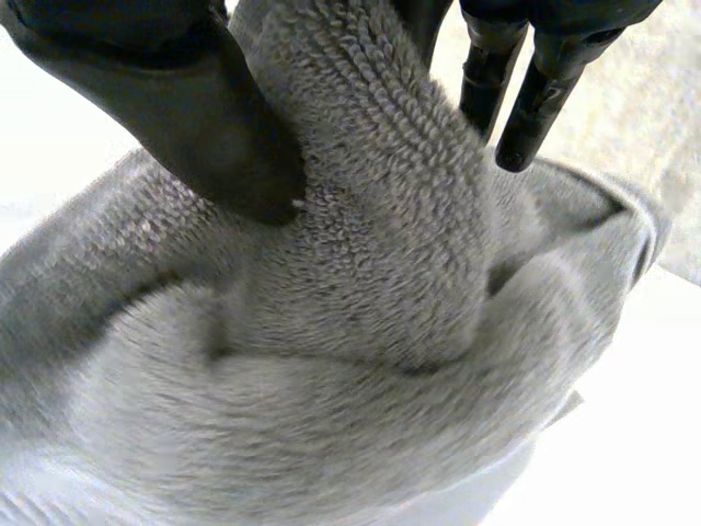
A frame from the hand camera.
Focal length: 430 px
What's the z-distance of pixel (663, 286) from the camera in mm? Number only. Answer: 548
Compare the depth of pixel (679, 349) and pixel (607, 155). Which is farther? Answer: pixel (607, 155)
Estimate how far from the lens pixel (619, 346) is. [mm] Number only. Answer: 395
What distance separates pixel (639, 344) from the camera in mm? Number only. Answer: 407
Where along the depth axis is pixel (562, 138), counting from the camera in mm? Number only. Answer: 682
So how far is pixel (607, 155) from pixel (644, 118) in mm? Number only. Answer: 64
